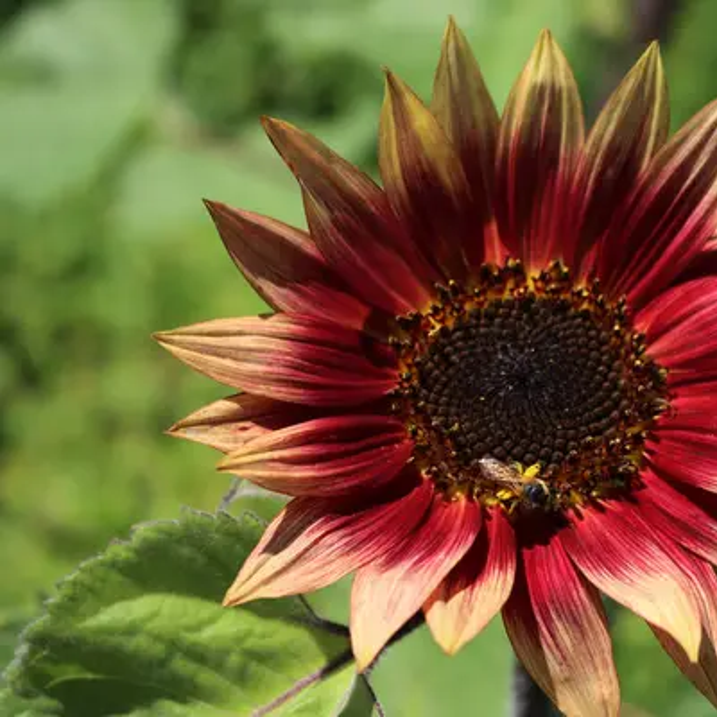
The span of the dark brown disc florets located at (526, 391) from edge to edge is 4.7 cm.
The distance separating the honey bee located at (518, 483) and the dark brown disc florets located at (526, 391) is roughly 2.5 cm.
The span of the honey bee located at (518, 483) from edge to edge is 0.6 cm.
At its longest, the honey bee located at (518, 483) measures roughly 1.4 cm.
